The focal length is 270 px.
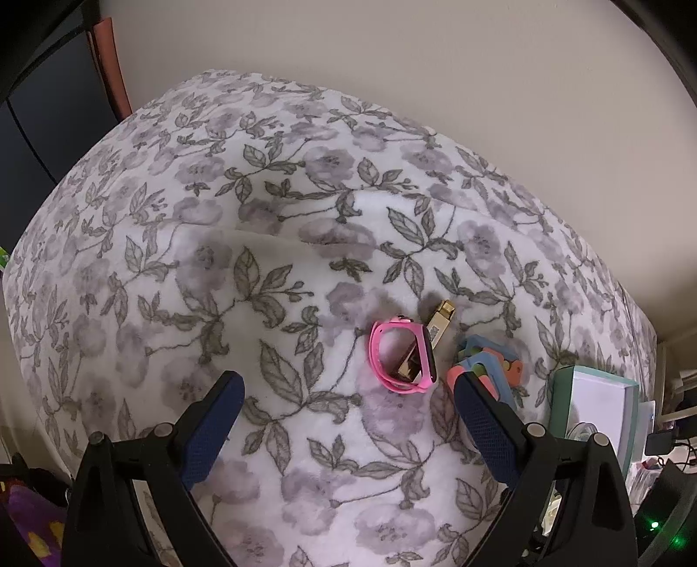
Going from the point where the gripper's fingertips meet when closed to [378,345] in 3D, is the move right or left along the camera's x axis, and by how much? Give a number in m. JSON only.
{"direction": "right", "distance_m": 0.025}

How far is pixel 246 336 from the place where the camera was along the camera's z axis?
8.42 inches

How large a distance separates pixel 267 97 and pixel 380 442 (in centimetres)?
51.9

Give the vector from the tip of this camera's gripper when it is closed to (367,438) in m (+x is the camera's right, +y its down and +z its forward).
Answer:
(0.016, 0.077, 0.065)

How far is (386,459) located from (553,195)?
17.57 inches

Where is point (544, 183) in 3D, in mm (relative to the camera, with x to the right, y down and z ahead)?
(317, -186, 314)

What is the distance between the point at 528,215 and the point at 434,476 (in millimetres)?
357

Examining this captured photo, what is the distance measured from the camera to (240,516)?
15.5 centimetres

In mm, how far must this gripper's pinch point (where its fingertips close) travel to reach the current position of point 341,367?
87

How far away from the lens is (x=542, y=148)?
10.89 inches

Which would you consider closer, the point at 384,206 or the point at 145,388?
the point at 145,388

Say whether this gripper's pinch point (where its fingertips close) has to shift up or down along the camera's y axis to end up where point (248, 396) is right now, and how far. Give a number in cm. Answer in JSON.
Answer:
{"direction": "down", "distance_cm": 4.4}

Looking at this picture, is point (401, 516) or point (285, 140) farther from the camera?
point (285, 140)

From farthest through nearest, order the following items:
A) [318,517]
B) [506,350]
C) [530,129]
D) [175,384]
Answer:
[530,129], [506,350], [175,384], [318,517]

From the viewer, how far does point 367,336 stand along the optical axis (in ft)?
0.742

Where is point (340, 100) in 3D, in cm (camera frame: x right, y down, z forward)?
(-1.2, -33.7, 36.2)

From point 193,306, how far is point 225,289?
1.36 inches

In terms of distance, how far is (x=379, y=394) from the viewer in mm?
210

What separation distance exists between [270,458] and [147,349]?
148 millimetres

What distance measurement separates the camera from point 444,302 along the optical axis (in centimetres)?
22.7

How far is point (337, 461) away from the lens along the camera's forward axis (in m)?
0.186

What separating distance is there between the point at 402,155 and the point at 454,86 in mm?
157

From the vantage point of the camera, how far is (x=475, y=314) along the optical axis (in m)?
0.245

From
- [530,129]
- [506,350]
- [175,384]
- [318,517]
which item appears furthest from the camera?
[530,129]

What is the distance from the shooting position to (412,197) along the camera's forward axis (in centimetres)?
28.9

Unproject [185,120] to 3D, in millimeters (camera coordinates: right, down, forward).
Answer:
(-277, -305, 318)

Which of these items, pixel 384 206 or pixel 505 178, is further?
pixel 505 178
